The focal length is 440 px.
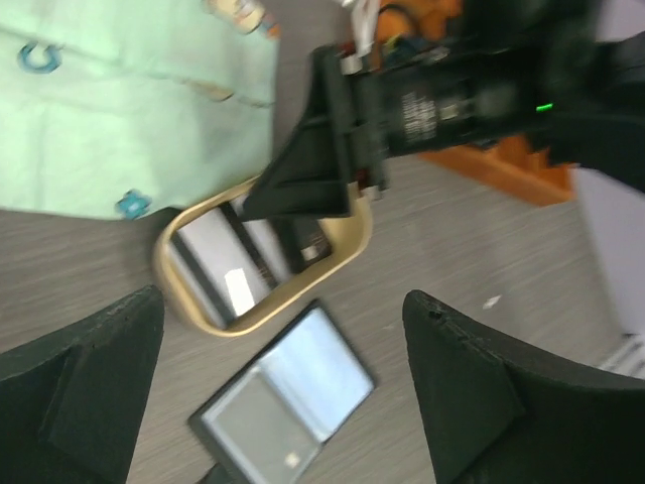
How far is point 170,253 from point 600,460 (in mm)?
307

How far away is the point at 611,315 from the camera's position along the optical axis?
2.305 feet

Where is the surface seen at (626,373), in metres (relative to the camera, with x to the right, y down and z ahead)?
(0.461, 0.201, 0.694)

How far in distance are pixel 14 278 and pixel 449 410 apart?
29.4cm

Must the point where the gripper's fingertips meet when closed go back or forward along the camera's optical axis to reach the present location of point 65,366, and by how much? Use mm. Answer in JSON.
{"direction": "back", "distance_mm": 69}

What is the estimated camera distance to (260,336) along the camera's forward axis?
14.61 inches

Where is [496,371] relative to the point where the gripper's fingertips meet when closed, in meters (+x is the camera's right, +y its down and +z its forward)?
(0.047, 0.006, -0.064)

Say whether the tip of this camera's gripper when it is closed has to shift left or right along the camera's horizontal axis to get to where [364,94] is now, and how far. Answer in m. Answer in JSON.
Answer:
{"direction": "right", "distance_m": 0.037}

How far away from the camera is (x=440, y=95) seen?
26.0cm

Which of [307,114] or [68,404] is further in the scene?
[307,114]

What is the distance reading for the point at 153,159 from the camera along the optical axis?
0.34m

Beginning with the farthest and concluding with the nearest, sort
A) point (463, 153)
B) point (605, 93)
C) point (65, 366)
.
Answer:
1. point (463, 153)
2. point (605, 93)
3. point (65, 366)

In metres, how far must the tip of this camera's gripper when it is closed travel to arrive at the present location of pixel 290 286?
0.22

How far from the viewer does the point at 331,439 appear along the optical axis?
39.3 centimetres

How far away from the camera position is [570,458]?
6.5 cm

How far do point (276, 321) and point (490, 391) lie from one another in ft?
1.00

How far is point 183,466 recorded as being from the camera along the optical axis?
31.9cm

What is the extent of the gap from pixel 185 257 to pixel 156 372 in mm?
90

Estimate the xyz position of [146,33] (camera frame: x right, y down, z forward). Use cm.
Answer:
(-14.3, -16.9, 34.2)

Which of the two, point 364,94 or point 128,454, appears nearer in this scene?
point 128,454

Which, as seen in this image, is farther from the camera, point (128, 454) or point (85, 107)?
point (85, 107)

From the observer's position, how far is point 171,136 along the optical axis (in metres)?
0.35

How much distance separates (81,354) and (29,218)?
0.845ft

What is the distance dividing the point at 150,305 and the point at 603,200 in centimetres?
74.8

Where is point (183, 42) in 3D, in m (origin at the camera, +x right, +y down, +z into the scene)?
(-0.118, -0.169, 0.361)

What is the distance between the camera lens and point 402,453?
0.44m

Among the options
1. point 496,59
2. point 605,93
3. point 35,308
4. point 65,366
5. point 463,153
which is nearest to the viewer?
point 65,366
